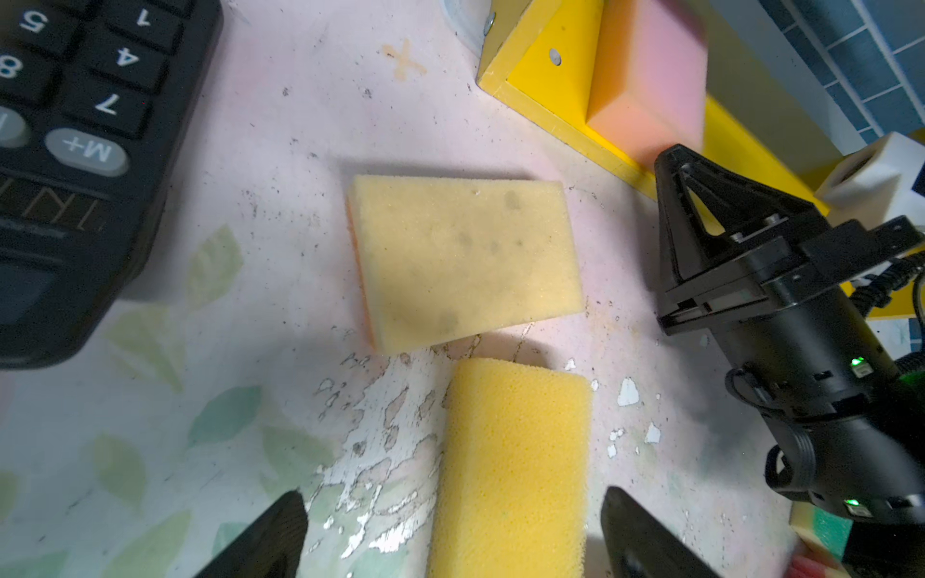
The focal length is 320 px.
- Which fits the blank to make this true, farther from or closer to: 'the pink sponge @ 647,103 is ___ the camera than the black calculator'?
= farther from
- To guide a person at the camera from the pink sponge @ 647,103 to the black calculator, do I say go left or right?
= left
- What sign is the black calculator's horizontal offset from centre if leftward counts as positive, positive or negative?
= positive
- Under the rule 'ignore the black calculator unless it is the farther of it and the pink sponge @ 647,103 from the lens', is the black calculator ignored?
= yes
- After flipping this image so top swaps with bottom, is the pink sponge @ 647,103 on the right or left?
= right
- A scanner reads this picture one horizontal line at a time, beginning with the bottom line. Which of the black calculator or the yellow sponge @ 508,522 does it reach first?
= the yellow sponge
